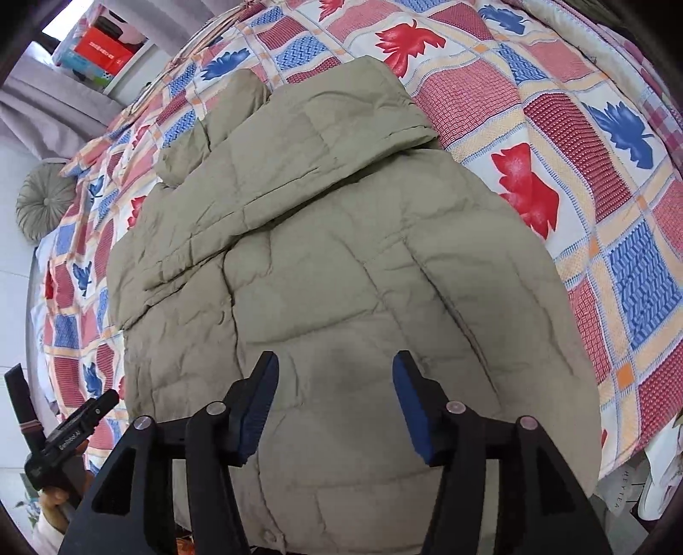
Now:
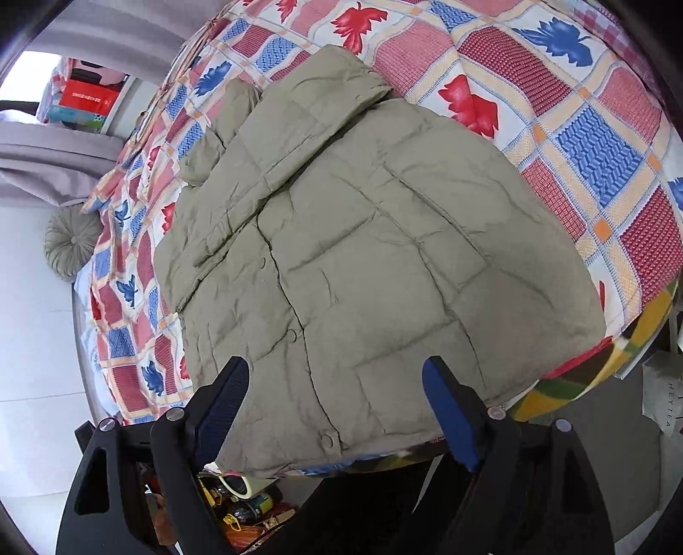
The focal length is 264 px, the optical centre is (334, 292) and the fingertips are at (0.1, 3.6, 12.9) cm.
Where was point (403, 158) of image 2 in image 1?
[433, 239]
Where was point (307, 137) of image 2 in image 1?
[311, 170]
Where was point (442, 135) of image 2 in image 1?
[490, 222]
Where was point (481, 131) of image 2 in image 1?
[531, 223]
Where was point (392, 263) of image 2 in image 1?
[384, 381]
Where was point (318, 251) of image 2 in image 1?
[290, 332]
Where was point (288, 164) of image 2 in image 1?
[277, 201]
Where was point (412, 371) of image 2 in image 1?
[381, 506]
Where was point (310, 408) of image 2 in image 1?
[254, 506]
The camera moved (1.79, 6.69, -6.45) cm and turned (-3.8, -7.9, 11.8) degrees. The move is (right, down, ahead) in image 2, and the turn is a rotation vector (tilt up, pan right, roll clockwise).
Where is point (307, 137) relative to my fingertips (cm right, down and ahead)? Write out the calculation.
In image 1: (311, 170)
Lens distortion: too large to triangulate
Estimated depth ~ 27.5 cm
Right of the camera ~ -3.3 cm
Down from the camera ~ -18.6 cm
From the fingertips = (right, down, depth) - fingertips = (-3.3, -18.6, 27.5) - (0.1, 3.6, 12.9) = (-3.4, -22.2, 14.6) cm
Between the fingers? no
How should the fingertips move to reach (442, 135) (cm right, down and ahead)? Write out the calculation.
In image 1: (490, 222)
Lens distortion: large, but it has little effect on this depth
Corrected for the turn = (490, 222) rotated by (3.8, 7.9, -11.8) degrees = (526, 157)
Parallax in x = 526 - 442 = 84 px
Pixels from centre = 526 - 334 = 192 px
Depth = (focal length * move right - pixels from centre * move ahead) / parallax = (264 * 1.79 - 192 * (-6.45)) / 84 = (472.56 - (-1238.4)) / 84 = 1710.96 / 84 = 20.4 cm
Right of the camera ~ 10.2 cm
Down from the camera ~ -14.9 cm
From the fingertips = (right, down, depth) - fingertips = (10.2, -14.9, 20.4) - (0.1, 3.6, 12.9) = (10.1, -18.5, 7.5) cm
Between the fingers? no
